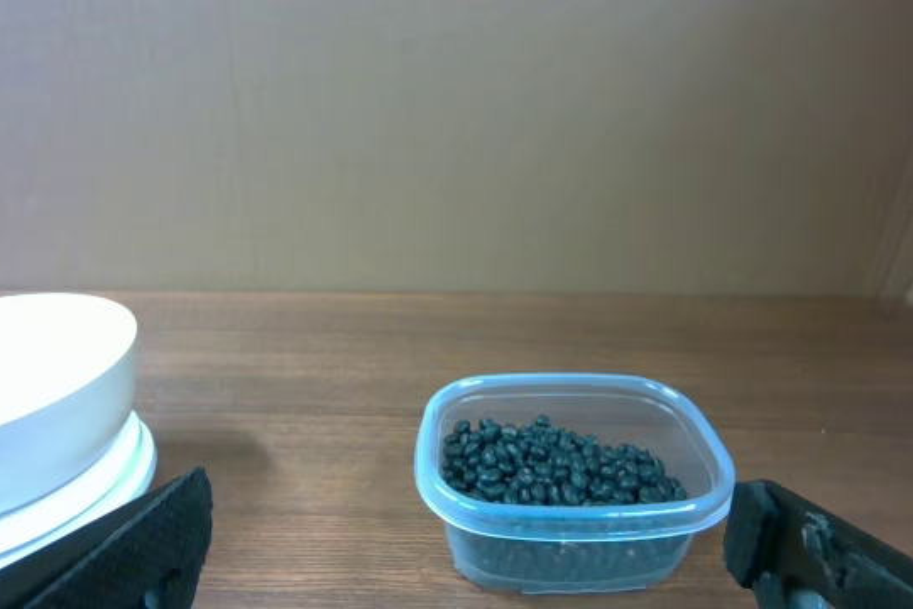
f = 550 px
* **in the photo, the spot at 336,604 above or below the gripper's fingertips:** below
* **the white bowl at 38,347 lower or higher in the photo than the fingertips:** higher
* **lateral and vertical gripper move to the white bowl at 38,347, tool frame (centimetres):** left: 30, down: 11
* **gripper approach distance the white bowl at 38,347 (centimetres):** 24
